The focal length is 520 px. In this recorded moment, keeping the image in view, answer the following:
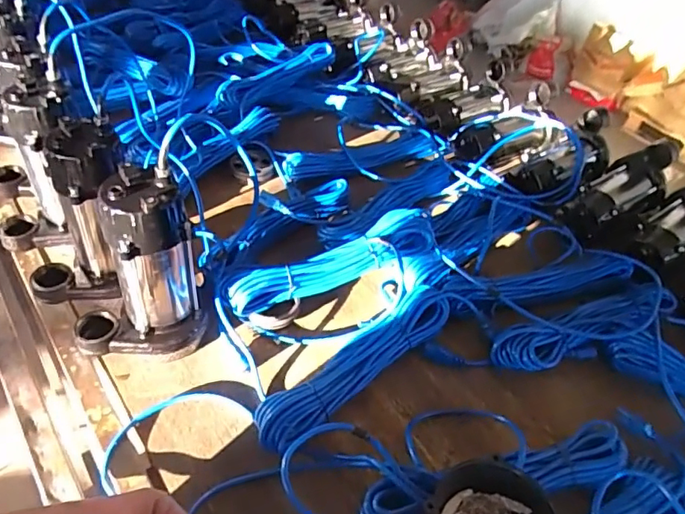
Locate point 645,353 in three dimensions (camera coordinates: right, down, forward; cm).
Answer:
(45.6, 14.6, 79.3)

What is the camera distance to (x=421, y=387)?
0.76 meters

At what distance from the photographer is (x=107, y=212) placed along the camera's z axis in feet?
1.87

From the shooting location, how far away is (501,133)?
1.19 metres

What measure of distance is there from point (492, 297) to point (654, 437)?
296mm

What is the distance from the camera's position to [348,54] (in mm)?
1486

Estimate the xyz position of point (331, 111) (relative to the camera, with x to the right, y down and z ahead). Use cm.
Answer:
(-2.8, -37.3, 134.3)

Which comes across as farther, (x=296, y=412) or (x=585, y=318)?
(x=585, y=318)

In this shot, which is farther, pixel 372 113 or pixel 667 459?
pixel 372 113

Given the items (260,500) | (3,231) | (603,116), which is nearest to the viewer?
(260,500)

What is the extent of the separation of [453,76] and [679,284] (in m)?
0.73

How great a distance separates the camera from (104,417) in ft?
2.17

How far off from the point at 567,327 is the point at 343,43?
40.35 inches

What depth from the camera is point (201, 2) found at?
5.577 feet

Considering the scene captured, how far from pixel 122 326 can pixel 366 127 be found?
813mm

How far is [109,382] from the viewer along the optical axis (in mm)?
716

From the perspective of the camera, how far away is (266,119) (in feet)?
3.73

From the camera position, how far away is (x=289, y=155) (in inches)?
42.08

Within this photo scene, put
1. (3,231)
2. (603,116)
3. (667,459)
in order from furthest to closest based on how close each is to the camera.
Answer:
(603,116)
(3,231)
(667,459)

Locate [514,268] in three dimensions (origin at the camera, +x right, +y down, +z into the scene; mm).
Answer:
(334, 23, 1022)

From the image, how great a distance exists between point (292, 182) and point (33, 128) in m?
0.48

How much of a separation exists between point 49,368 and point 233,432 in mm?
1053
